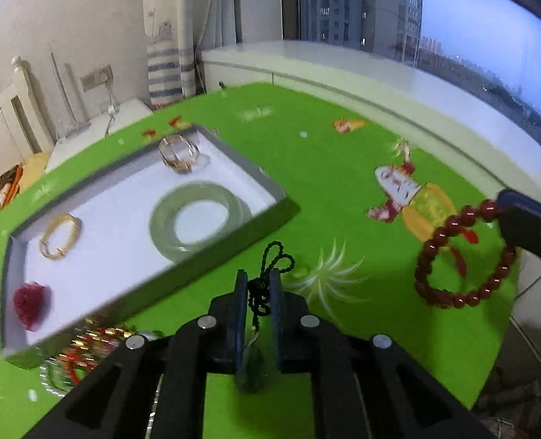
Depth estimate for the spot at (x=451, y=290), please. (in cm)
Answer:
Looks like 14.4 cm.
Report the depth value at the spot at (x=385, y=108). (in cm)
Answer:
30.1 cm.
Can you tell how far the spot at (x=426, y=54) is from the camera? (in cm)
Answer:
50.9 cm.
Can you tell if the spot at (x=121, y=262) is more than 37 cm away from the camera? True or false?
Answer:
False
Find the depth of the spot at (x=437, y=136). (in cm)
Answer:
25.4 cm or so.
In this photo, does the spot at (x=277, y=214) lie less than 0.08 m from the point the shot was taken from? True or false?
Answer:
False
